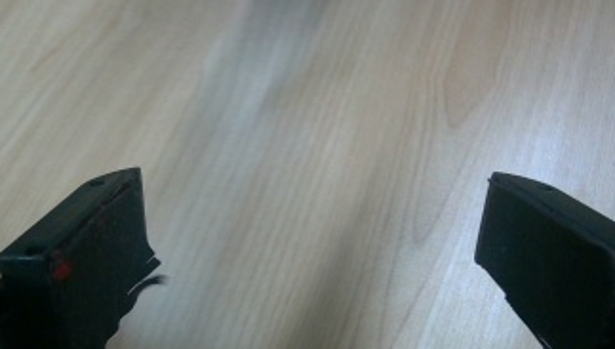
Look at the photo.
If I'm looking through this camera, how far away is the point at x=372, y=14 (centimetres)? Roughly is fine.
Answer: Depth: 23 centimetres.
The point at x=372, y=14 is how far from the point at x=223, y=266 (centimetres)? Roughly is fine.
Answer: Estimated: 15 centimetres.
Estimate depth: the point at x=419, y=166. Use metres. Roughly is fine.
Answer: That's 0.20 metres.
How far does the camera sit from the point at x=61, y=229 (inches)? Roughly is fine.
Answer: 3 inches or so.
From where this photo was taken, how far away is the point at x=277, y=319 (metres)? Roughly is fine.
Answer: About 0.17 metres from the camera.
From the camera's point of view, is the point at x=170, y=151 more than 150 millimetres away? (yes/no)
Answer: yes
